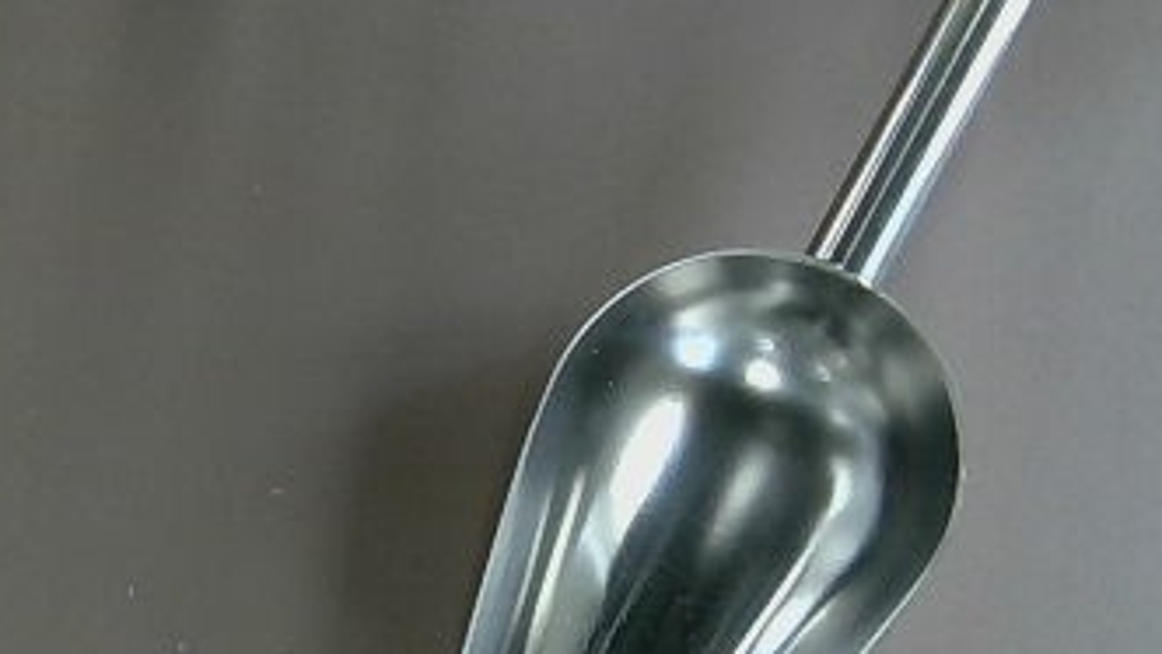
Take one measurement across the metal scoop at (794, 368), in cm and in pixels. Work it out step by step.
Physical size: about 8.2 cm
Edge pixels: (617, 298), (955, 433)
Size in the image = sqrt((955 - 617)^2 + (433 - 298)^2) = 364 px
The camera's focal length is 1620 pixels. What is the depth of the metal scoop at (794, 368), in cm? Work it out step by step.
Depth = focal length * physical size / size in the image = 1620 * 8.2 / 364 = 36.5 cm
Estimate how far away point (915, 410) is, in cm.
36.9
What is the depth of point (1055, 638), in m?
0.406
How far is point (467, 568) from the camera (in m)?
0.405
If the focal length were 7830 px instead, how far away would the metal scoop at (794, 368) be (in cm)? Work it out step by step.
Depth = focal length * physical size / size in the image = 7830 * 8.2 / 364 = 176.4 cm
